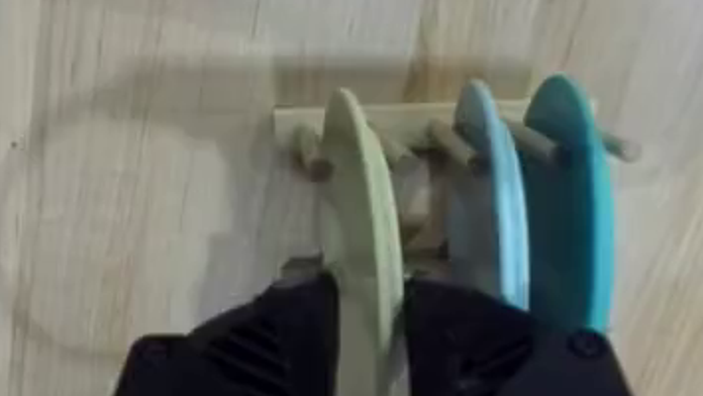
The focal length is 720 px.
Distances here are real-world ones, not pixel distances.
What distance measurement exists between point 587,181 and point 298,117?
0.111m

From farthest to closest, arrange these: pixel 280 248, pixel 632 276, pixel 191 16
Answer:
pixel 632 276 → pixel 280 248 → pixel 191 16

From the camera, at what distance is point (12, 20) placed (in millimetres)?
266

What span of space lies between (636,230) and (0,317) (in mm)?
272

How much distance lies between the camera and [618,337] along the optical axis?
33.3 cm

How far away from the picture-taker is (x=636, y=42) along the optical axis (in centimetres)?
29.6

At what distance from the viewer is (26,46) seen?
0.884 ft

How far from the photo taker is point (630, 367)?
338mm

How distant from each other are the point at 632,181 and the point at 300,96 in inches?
5.81

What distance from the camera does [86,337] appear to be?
0.301 metres

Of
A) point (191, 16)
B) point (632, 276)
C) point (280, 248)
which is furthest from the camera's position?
point (632, 276)

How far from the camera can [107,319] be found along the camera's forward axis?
30.0 cm

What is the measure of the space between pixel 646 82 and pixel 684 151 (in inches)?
1.44

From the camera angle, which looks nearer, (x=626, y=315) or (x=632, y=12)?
(x=632, y=12)

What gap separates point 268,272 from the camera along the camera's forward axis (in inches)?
11.92

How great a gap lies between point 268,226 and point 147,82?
0.073 metres

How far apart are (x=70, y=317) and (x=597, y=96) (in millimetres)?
235

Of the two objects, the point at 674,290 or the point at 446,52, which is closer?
the point at 446,52

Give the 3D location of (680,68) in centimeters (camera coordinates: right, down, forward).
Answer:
(13.6, -5.4, 30.1)

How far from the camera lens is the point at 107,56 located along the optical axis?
10.76 inches

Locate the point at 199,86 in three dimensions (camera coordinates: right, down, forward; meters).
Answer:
(-0.058, -0.042, 0.280)

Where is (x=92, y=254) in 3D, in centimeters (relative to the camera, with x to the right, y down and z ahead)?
(-10.4, 2.3, 29.2)
